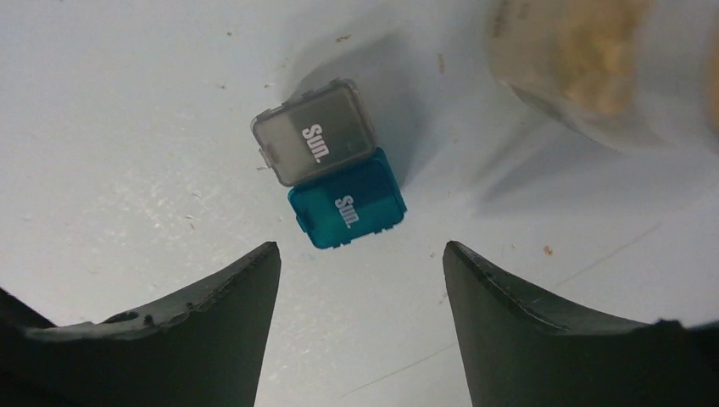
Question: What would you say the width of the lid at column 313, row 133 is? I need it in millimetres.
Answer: Roughly 28 millimetres

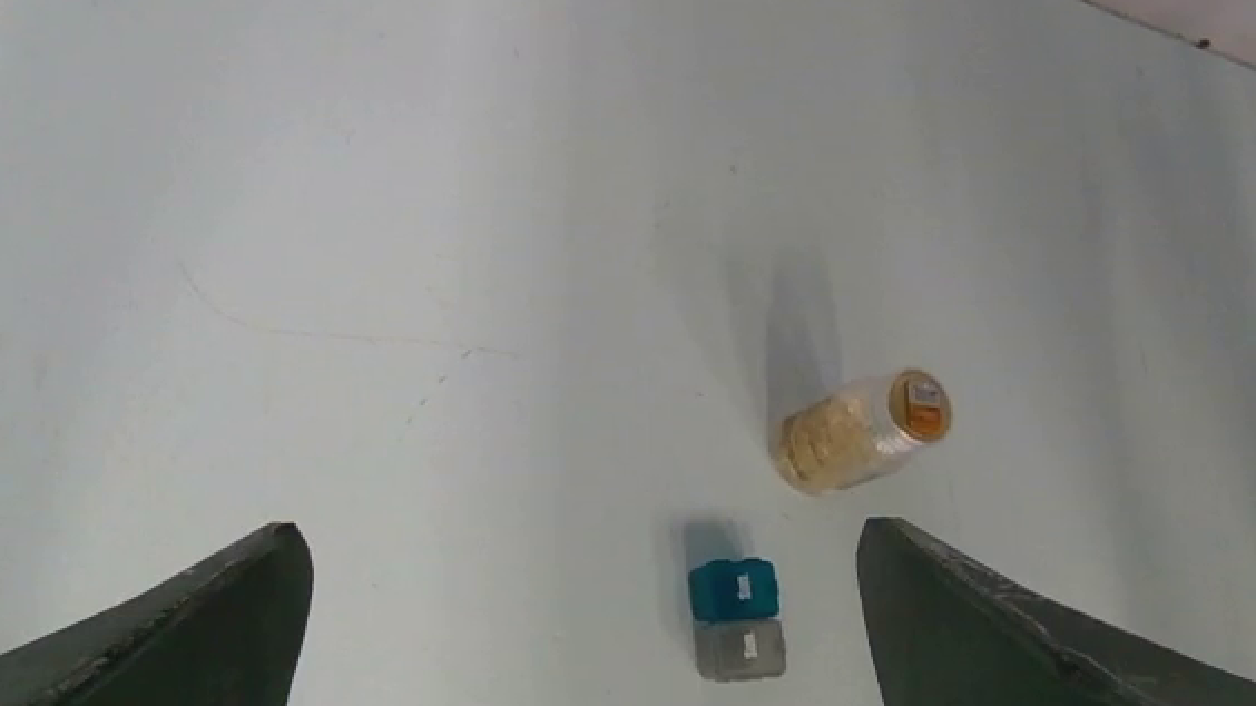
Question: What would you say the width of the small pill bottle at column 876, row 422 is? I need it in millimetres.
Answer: Roughly 46 millimetres

